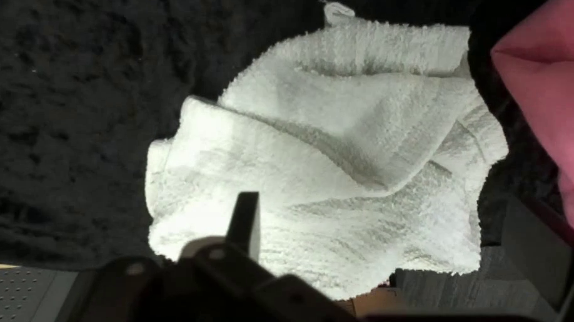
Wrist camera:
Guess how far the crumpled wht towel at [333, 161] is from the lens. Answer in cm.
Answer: About 20.9 centimeters.
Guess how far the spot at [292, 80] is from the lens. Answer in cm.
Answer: About 20.7 centimeters.
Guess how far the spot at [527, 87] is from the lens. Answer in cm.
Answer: About 21.2 centimeters.
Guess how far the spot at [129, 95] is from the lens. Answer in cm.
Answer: About 24.4 centimeters.
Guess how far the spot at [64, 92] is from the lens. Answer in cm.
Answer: About 24.3 centimeters.
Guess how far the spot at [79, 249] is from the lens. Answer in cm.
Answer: About 30.1 centimeters.
